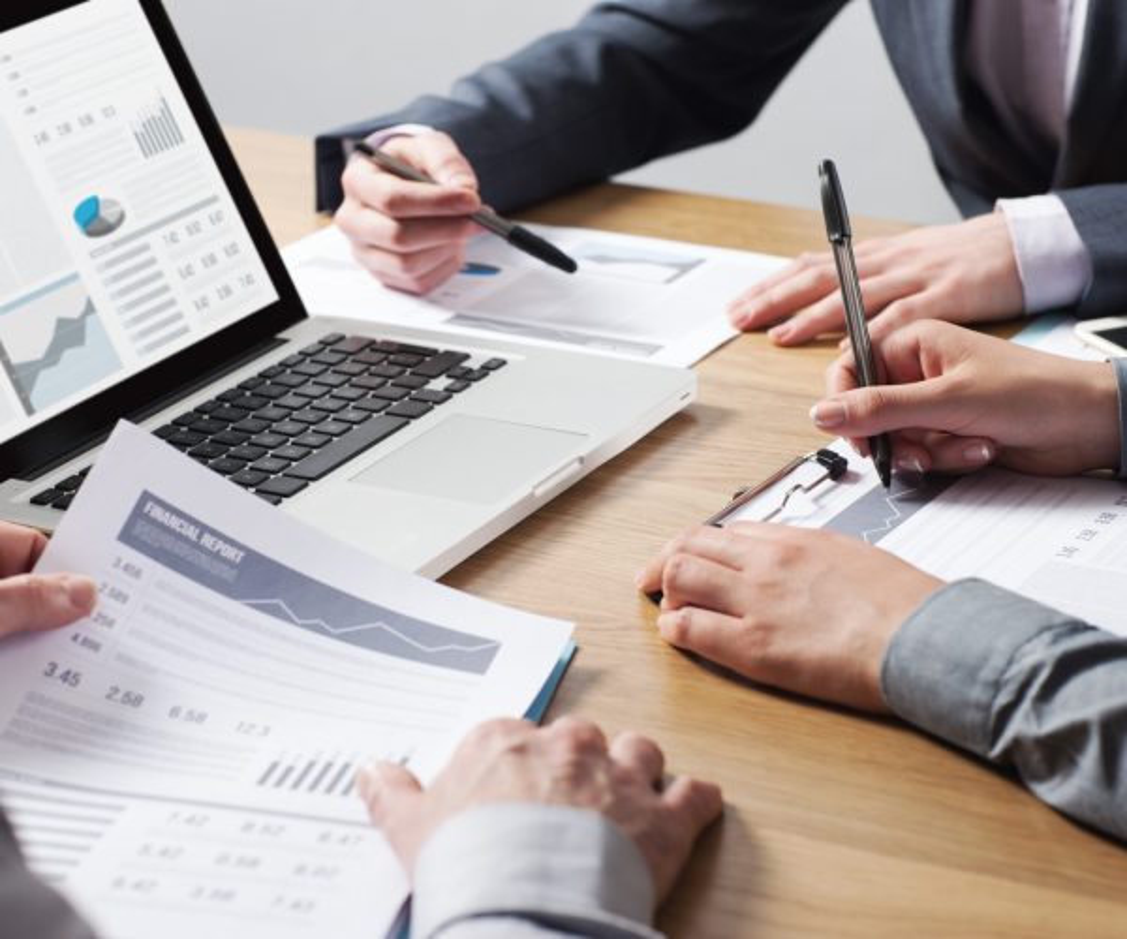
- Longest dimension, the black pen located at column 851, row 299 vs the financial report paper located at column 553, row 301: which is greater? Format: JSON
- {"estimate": "financial report paper"}
